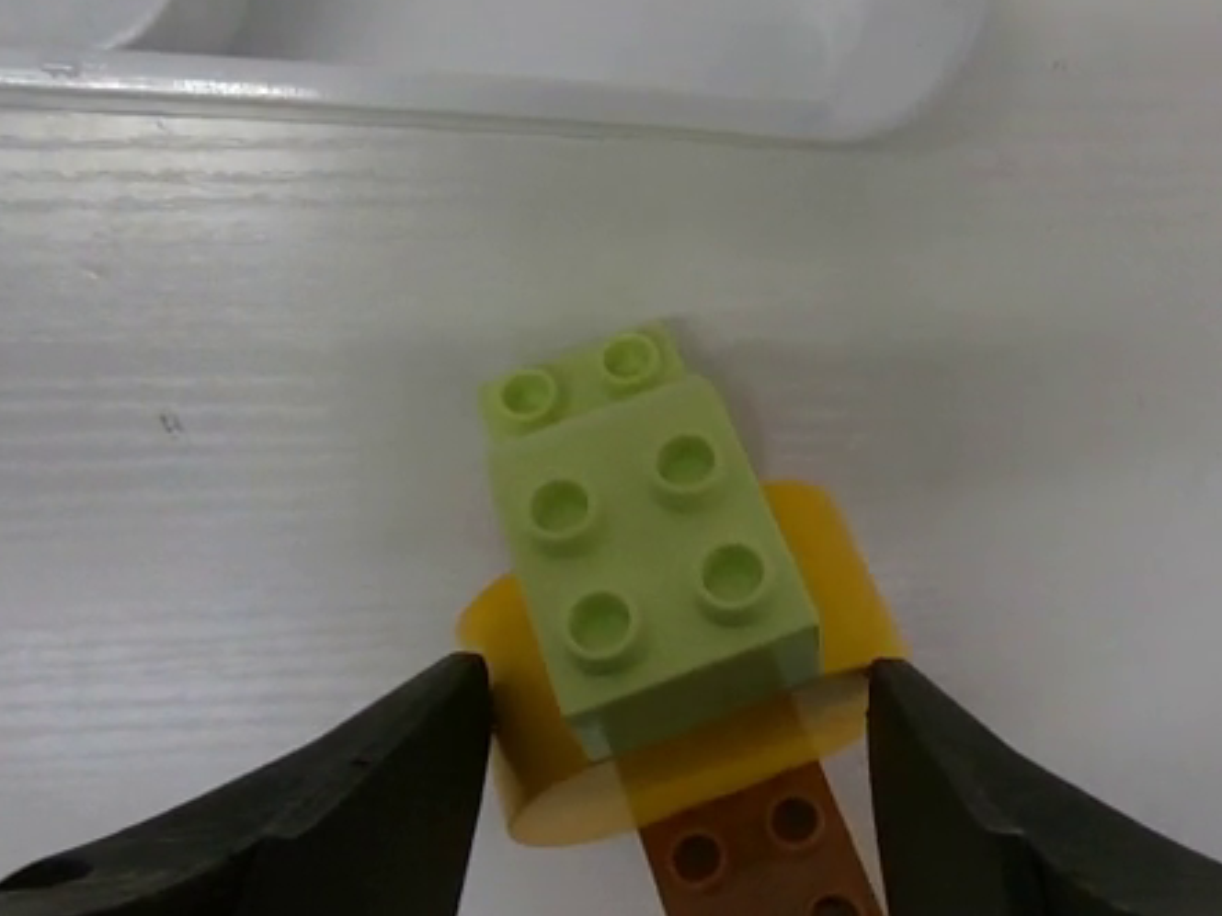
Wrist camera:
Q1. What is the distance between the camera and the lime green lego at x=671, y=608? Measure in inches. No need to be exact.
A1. 5

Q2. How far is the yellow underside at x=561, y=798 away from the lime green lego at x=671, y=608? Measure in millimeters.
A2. 37

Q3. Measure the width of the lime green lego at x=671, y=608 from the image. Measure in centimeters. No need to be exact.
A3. 3

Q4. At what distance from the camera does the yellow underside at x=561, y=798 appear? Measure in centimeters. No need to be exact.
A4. 15

